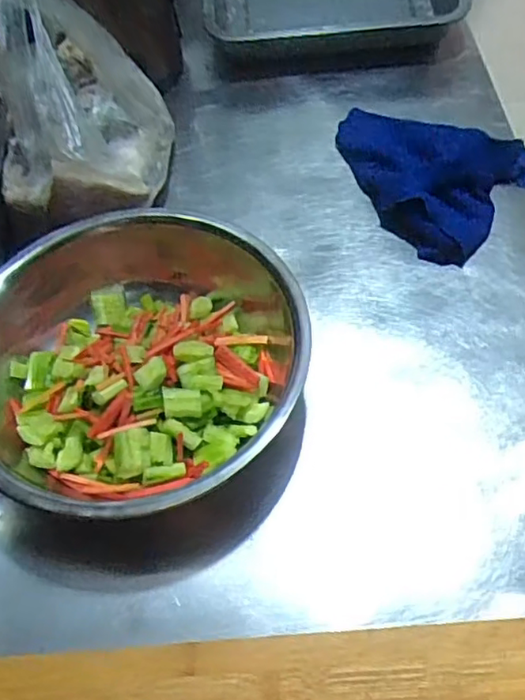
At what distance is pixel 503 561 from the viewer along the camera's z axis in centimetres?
41.7

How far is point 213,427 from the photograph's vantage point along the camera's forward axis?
464 millimetres

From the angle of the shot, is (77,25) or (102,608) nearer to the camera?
(102,608)

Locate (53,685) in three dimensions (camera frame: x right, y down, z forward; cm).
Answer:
(-13.3, 21.3, 38.0)

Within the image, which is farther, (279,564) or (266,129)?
(266,129)

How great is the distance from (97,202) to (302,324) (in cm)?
24.3

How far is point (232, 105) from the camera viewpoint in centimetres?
76.6

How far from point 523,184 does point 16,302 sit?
48.4 centimetres

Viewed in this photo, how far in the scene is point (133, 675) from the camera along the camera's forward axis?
37.7cm

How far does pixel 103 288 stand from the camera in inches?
21.73

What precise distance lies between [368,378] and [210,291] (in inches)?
6.21

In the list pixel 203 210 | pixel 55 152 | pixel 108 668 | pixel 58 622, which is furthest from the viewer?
pixel 203 210

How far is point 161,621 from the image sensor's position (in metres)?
0.412

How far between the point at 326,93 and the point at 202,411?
454 millimetres

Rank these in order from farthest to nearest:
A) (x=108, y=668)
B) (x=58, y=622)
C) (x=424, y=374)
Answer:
(x=424, y=374) > (x=58, y=622) > (x=108, y=668)

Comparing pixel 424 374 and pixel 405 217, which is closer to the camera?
pixel 424 374

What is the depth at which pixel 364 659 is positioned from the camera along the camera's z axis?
36.9 cm

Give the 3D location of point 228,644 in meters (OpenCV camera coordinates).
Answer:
(-0.022, 0.187, 0.380)

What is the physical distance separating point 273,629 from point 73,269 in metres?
0.333

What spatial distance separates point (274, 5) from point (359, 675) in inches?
32.79

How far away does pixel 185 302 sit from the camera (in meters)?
0.554

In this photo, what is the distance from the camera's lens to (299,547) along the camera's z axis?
0.434m

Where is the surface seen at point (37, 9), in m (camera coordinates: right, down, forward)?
(-0.197, -0.296, 0.582)
